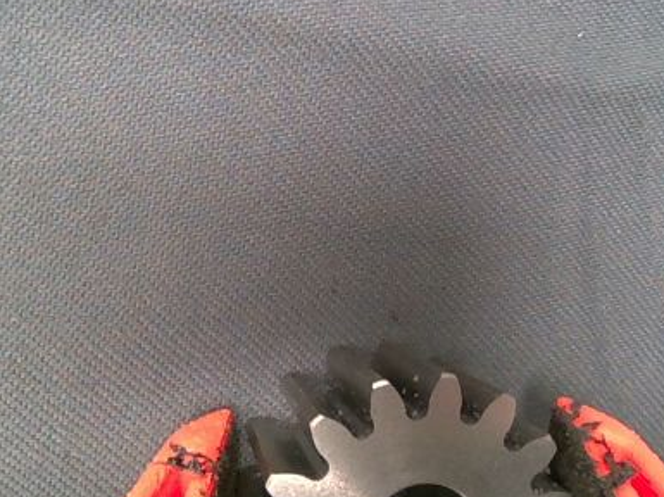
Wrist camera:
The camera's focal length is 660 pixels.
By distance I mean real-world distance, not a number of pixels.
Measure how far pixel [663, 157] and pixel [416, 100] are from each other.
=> Around 4.5 cm.
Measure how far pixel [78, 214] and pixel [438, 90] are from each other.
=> Around 5.8 cm.
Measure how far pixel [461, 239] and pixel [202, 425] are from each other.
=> Around 4.9 cm.
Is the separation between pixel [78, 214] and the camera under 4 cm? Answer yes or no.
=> No.
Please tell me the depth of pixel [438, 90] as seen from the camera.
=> Around 10.6 cm.
